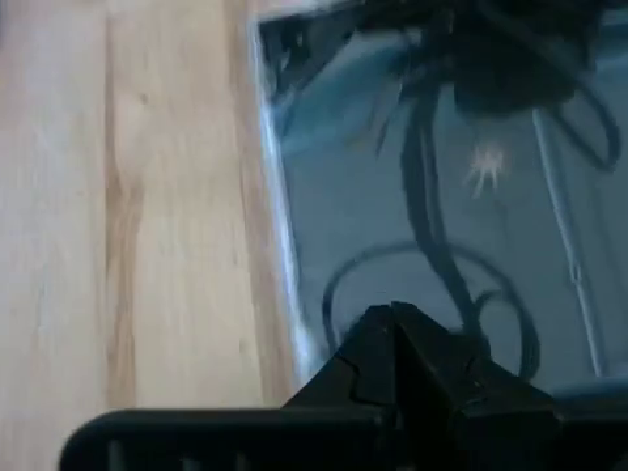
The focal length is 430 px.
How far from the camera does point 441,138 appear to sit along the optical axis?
120 mm

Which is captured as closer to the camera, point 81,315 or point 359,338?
point 359,338

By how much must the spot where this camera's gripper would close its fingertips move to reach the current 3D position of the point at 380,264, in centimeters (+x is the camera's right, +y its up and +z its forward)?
(-0.1, 1.2, 0.6)

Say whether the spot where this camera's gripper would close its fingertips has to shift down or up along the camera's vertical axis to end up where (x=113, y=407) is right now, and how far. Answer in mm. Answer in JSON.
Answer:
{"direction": "down", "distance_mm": 26}

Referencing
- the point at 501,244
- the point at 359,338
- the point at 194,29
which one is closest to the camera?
the point at 359,338

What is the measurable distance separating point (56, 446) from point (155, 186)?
7.5 centimetres

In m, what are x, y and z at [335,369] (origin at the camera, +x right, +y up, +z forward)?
(0.004, -0.022, 0.069)

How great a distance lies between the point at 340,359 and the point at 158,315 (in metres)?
0.066

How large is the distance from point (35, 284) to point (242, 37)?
9.7cm

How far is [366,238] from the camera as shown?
116mm

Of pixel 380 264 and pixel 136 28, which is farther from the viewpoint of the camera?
pixel 136 28

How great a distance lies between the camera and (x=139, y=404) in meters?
0.115

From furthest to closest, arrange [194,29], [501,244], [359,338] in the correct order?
[194,29] → [501,244] → [359,338]

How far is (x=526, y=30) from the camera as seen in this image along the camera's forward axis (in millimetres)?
122

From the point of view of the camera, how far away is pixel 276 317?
0.370 ft

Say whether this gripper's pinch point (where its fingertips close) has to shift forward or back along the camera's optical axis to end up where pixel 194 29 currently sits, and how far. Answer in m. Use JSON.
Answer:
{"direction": "forward", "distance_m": 0.032}

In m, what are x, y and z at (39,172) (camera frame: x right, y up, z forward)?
(-0.086, 0.020, 0.140)

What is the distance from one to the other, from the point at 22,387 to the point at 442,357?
118 mm

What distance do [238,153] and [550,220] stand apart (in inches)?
3.53

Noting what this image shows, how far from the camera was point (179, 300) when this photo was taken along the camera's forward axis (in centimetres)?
11.9

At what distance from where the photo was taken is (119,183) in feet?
0.435

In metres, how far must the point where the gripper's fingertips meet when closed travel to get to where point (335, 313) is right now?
0.014

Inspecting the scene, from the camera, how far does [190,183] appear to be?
0.418ft

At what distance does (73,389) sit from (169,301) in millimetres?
35

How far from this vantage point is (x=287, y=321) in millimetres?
112

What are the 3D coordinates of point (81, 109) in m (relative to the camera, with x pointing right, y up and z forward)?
(-0.075, 0.041, 0.142)
